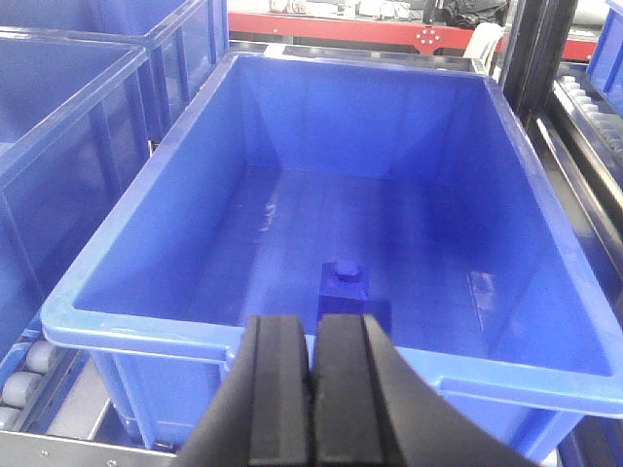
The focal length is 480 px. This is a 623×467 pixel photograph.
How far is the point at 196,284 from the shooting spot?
52.5 cm

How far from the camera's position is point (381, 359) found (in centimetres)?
9.3

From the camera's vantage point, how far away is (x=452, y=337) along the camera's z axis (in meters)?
0.49

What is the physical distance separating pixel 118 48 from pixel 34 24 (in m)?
0.36

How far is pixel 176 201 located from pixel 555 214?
0.33 m

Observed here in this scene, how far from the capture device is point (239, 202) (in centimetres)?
65.8

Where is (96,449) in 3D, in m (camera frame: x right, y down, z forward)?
(-0.164, 0.178, 0.369)

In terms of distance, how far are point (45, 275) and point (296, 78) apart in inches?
15.29

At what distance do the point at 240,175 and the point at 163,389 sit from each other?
40.6 centimetres

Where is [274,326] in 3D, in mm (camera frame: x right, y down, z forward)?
(-8, 24, 106)

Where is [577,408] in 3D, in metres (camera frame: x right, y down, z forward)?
(0.147, 0.106, 0.267)

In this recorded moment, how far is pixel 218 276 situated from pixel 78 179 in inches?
7.45

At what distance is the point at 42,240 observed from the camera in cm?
48.9

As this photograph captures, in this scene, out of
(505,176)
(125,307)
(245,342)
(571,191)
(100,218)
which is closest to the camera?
(245,342)

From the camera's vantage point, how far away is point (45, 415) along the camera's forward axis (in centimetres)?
39.4

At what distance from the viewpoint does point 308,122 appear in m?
0.69

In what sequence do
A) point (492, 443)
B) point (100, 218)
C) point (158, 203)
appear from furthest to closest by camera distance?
point (100, 218)
point (158, 203)
point (492, 443)

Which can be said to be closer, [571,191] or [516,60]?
[571,191]

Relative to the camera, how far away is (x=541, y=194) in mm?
415

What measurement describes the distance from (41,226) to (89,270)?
0.681ft

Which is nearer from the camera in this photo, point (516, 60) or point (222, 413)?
point (222, 413)

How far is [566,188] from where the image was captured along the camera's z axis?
2.508 ft
